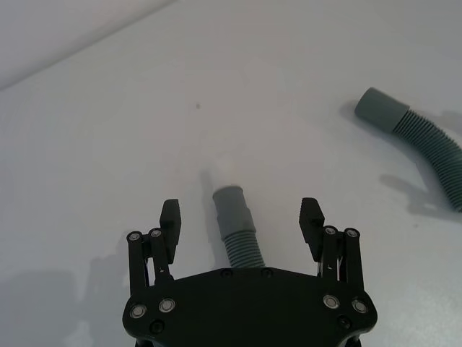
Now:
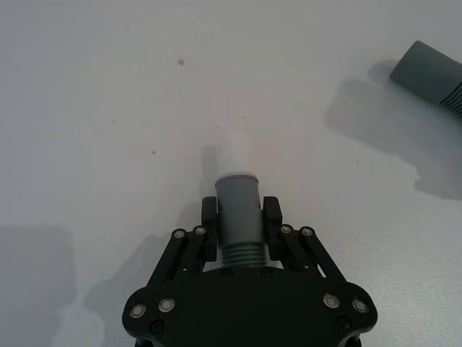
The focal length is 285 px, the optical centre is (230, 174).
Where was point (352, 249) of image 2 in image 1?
hidden
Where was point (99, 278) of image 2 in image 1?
hidden
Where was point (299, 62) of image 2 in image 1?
[287, 104]
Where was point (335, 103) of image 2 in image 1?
[313, 133]
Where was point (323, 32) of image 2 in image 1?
[305, 81]
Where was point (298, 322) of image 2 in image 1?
on the gripper
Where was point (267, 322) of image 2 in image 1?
on the gripper
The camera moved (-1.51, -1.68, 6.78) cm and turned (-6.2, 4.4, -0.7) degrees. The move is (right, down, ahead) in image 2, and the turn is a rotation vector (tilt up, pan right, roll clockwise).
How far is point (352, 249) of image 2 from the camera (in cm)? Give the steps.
In image 1: hidden, so can't triangulate
Depth by eye ≈ 16.4 cm
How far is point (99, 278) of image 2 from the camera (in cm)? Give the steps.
In image 1: hidden, so can't triangulate
Depth by eye ≈ 15.6 cm
